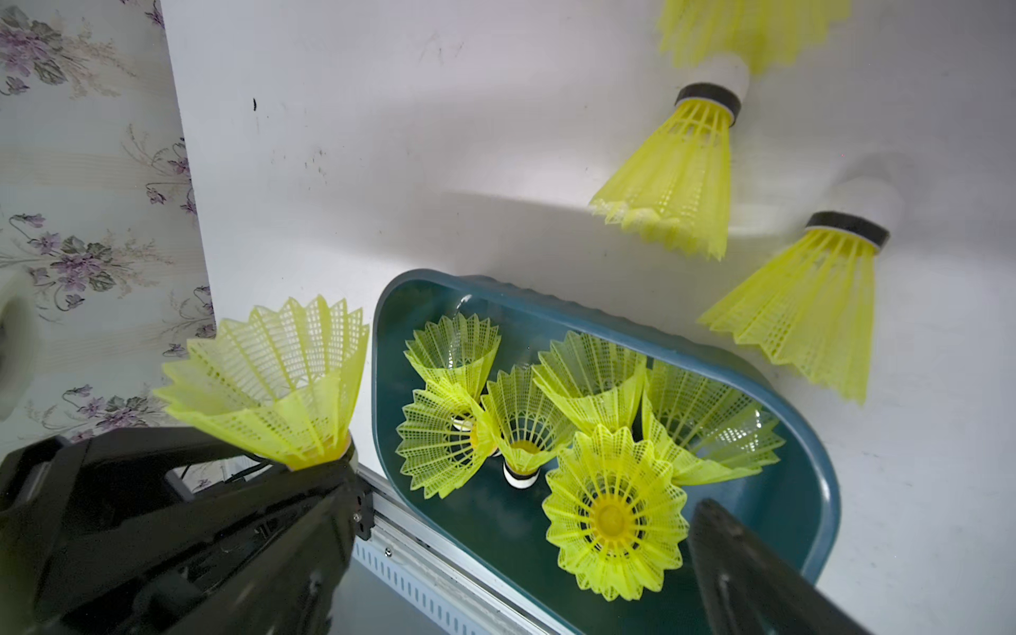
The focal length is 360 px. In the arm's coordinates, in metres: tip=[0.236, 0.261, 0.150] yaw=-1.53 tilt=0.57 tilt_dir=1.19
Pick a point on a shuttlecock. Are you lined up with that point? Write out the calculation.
Shuttlecock: pixel (799, 309)
Going straight down, the gripper lands at: (608, 388)
Gap right in the image ≈ 0.067 m
Gap up in the image ≈ 0.042 m
Image right, in the arm's axes = (cos(yaw), sin(yaw)) = (cos(-1.53), sin(-1.53)) = (0.041, -0.999)
Image up, in the arm's axes = (-sin(yaw), cos(yaw)) = (0.999, 0.041)
Move = gap right × image right + gap up × image up = 0.067 × (0.041, -0.999) + 0.042 × (0.999, 0.041) = (0.045, -0.065) m
Goal = tip + move = (0.236, 0.261) + (0.045, -0.065) = (0.281, 0.196) m
Length of the move = √(0.045² + (-0.065)²) = 0.079 m
Lined up (within 0.02 m)? 0.079 ≥ 0.02, so no
